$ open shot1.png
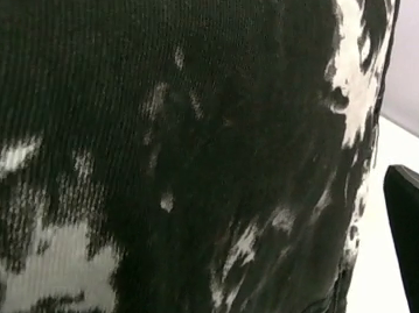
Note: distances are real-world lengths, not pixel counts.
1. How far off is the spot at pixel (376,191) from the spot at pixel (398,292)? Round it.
My estimate is 14 cm.
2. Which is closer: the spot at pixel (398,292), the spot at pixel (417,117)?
The spot at pixel (398,292) is in front.
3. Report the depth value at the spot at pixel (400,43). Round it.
The spot at pixel (400,43) sits about 64 cm away.
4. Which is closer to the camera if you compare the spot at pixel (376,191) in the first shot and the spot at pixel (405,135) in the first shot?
The spot at pixel (376,191) in the first shot is nearer the lens.
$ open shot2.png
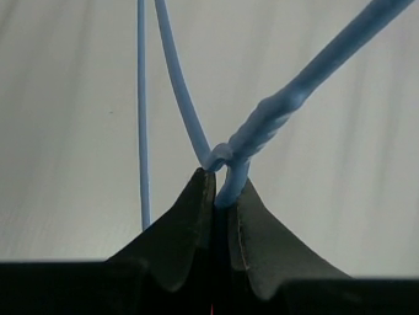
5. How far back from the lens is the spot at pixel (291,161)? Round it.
Estimated at 47 cm.
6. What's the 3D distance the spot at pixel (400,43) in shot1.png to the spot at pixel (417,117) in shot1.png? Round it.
12 cm or so.
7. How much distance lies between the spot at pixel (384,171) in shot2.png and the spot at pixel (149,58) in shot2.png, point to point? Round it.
They're about 31 cm apart.
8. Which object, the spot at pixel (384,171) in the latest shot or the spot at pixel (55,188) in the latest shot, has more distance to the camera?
Looks like the spot at pixel (384,171) in the latest shot.
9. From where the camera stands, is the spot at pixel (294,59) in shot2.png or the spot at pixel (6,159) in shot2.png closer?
That would be the spot at pixel (6,159) in shot2.png.
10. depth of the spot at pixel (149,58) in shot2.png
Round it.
Estimated at 40 cm.
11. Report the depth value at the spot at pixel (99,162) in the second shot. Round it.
Close to 37 cm.
